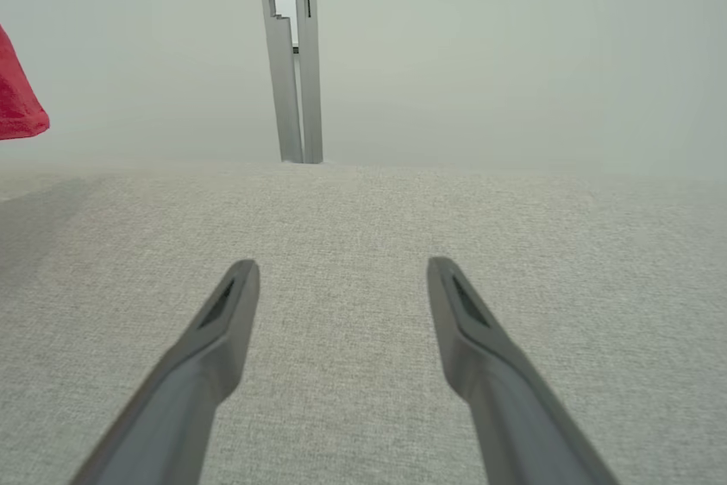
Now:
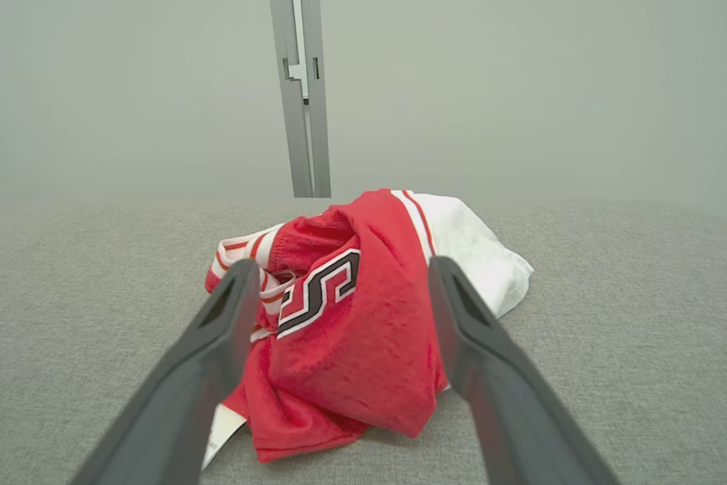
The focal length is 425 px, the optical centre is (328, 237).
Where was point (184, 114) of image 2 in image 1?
[152, 57]
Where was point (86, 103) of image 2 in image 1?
[39, 41]
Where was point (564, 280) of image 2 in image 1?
[619, 296]
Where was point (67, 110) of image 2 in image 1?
[19, 50]
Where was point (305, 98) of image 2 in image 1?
[295, 46]
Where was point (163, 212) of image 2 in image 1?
[108, 178]
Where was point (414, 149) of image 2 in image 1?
[419, 107]
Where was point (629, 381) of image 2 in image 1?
[725, 469]
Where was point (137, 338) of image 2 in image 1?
[32, 367]
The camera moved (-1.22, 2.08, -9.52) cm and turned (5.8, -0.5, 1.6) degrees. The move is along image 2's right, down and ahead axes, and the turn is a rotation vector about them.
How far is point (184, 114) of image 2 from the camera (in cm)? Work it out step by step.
Same point in image 1: (152, 57)
Lens distortion: small
Corrected for the turn = (152, 57) rotated by (-5.8, 0.5, -1.6) degrees = (158, 111)
Disparity in x = 158 - 184 = -26 px
Pixels from centre = 158 - 328 = -170 px
Depth = (focal length * move right - pixels from centre * move ahead) / disparity = (425 * (-1.22) - (-170) * (-9.52)) / (-26) = (-518.5 - 1618.4) / (-26) = -2136.9 / (-26) = 82.2 cm
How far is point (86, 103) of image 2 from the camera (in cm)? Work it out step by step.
Same point in image 1: (39, 41)
Lens distortion: too large to triangulate
Depth by eye ~ 84.0 cm
